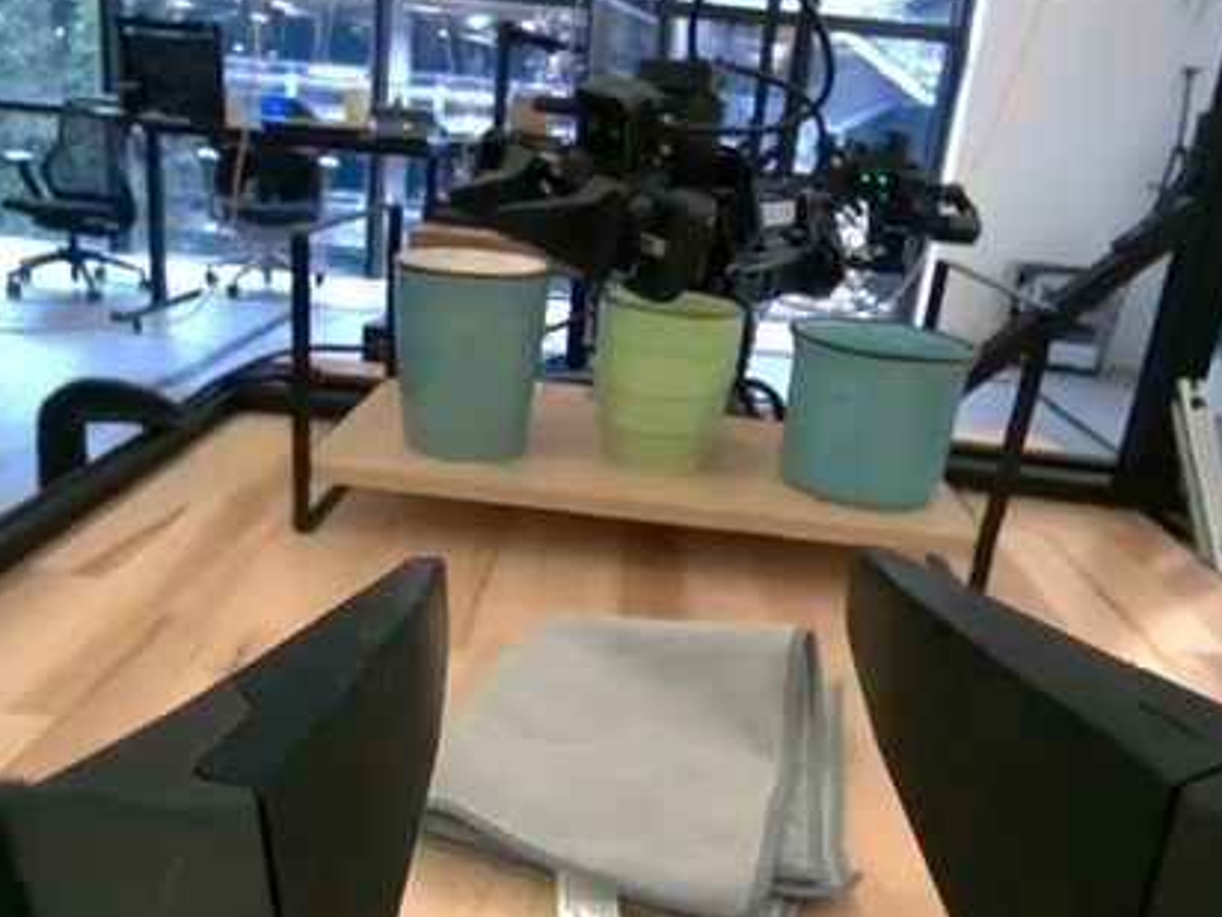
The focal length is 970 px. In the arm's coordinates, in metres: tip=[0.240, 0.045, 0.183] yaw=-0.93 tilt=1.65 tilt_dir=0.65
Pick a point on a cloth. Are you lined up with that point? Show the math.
Cloth: pixel (642, 749)
Where the gripper would land if lowered vertically: below the image
Gap right in the image ≈ 0.037 m
Gap up in the image ≈ 0.234 m
Image right, in the arm's axes = (cos(yaw), sin(yaw)) = (cos(-0.93), sin(-0.93)) = (0.598, -0.802)
Image up, in the arm's axes = (-sin(yaw), cos(yaw)) = (0.802, 0.598)
Move = gap right · image right + gap up · image up = 0.037 · (0.598, -0.802) + 0.234 · (0.802, 0.598) = (0.210, 0.110) m
Target = tip + move = (0.240, 0.045) + (0.210, 0.110) = (0.450, 0.155) m
Length of the move = √(0.210² + 0.110²) = 0.237 m
Lined up (within 0.02 m)? 0.237 ≥ 0.02, so no
